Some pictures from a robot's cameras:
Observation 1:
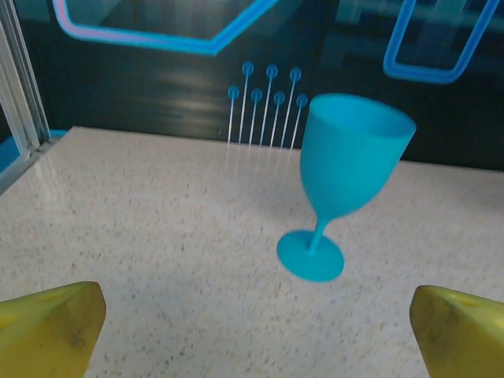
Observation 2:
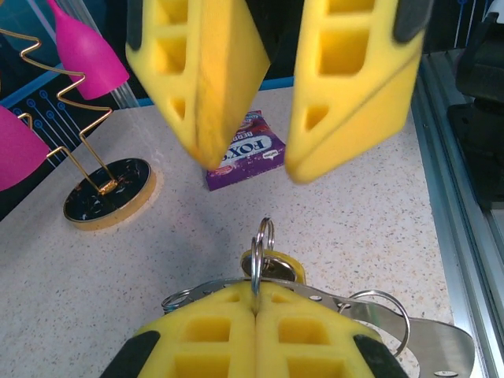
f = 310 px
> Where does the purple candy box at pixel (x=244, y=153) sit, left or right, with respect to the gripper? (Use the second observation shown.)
Left
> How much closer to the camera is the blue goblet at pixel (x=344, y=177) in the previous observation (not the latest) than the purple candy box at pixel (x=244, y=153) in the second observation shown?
23.5 cm
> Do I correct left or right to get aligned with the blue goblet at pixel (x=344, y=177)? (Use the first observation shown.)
Right
